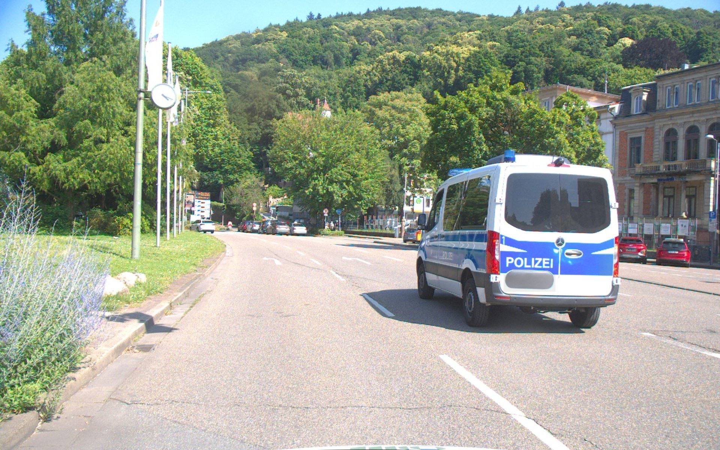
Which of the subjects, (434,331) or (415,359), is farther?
(434,331)

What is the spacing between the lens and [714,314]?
452 inches

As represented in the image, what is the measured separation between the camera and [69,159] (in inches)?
1323

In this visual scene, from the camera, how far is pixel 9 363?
424 centimetres

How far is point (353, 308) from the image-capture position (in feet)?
35.2

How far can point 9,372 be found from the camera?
4211 millimetres

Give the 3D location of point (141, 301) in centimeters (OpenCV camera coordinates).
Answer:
(-381, 130, 1029)

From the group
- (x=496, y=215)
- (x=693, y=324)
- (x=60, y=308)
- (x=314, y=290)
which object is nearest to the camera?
(x=60, y=308)

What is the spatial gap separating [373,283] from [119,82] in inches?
989

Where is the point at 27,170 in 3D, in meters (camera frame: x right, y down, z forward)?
(-19.85, -2.82, 35.52)

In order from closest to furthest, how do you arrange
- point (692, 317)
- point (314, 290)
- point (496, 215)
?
point (496, 215) < point (692, 317) < point (314, 290)

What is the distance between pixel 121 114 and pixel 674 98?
40642 millimetres

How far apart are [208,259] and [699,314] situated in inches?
594

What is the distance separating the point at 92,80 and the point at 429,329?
30375 mm

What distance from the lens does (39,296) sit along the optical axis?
4762 mm

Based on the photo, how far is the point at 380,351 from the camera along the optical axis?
7.21 meters

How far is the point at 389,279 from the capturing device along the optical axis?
1612cm

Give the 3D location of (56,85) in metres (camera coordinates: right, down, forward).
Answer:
(-17.73, -7.43, 34.72)

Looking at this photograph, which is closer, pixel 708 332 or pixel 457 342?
pixel 457 342

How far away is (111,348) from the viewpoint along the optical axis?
6569mm

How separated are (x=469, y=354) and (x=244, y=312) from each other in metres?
4.46

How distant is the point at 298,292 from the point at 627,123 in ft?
152

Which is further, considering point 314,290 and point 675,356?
point 314,290
